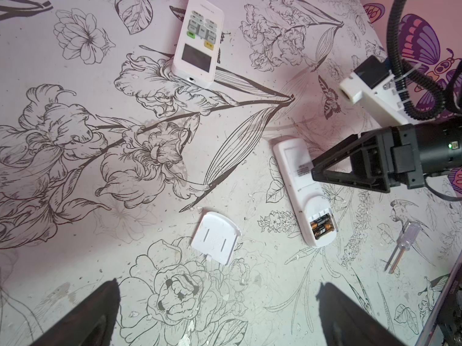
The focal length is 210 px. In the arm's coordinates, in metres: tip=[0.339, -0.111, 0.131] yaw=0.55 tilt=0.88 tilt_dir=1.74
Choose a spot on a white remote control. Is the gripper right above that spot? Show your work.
White remote control: at (199, 39)
Going straight down, the gripper lands at: (164, 274)
Error right in the picture ≈ 0.022 m
Error up in the picture ≈ 0.268 m
Picture right, in the arm's axes = (cos(yaw), sin(yaw)) = (cos(0.55), sin(0.55)) = (0.853, 0.523)
Picture up, in the arm's axes = (-sin(yaw), cos(yaw)) = (-0.523, 0.853)
Move = error right × picture right + error up × picture up = 0.022 × (0.853, 0.523) + 0.268 × (-0.523, 0.853) = (-0.121, 0.240) m
Target = tip + move = (0.339, -0.111) + (-0.121, 0.240) = (0.218, 0.129) m
Length of the move = √((-0.121)² + 0.240²) = 0.269 m
Lined up (within 0.02 m)? 0.269 ≥ 0.02, so no
